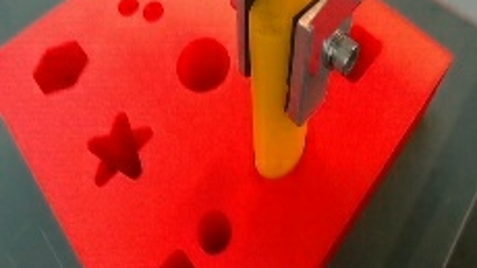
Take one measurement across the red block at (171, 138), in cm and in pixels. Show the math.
Actual size ≈ 23.7 cm
Edge pixels: (17, 38), (337, 246)
Size in the image = √((337 − 17)² + (246 − 38)²) = 382 px
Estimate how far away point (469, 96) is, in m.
0.263
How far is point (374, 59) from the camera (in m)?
0.228
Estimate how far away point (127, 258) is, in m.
0.163
